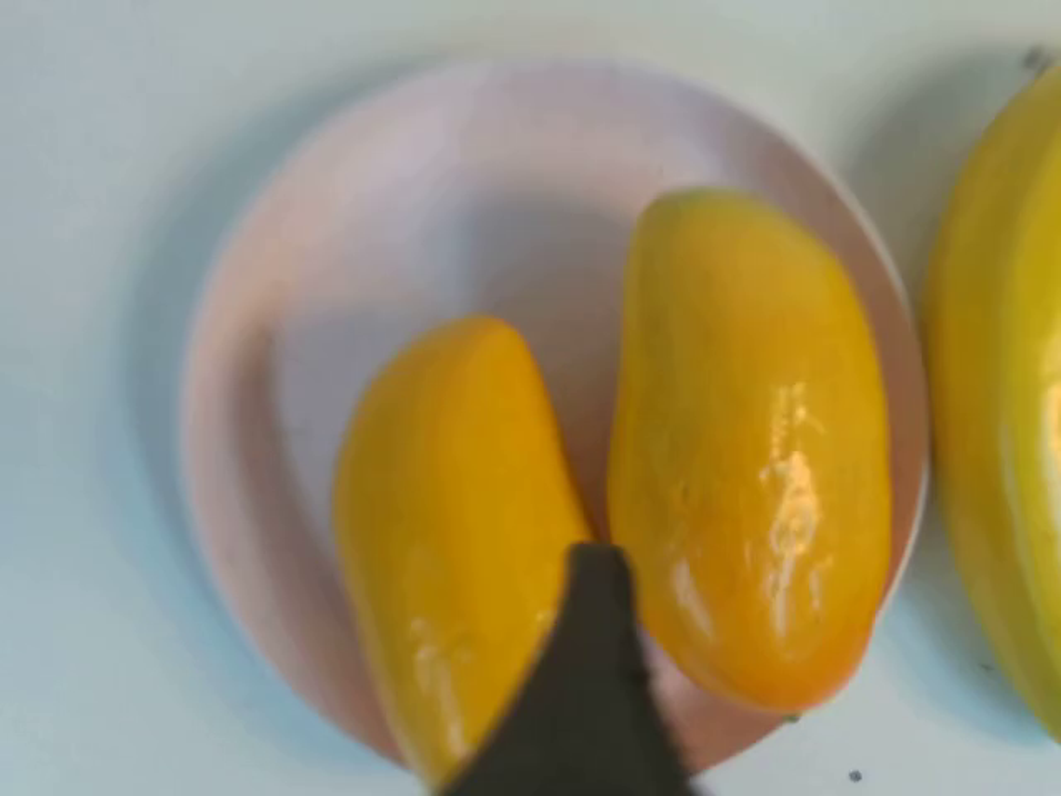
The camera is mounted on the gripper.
Relative to the plate located at (x=481, y=186), the banana located at (x=992, y=291) is, in the camera's directions, 11.8 centimetres to the right, 3.1 centimetres down and 2.9 centimetres back.
With the plate located at (x=481, y=186) as the reference, the fruit located at (x=750, y=490) lies to the right in the picture.
Vertical direction of the fruit located at (x=750, y=490) from the plate located at (x=481, y=186) in the frame: down
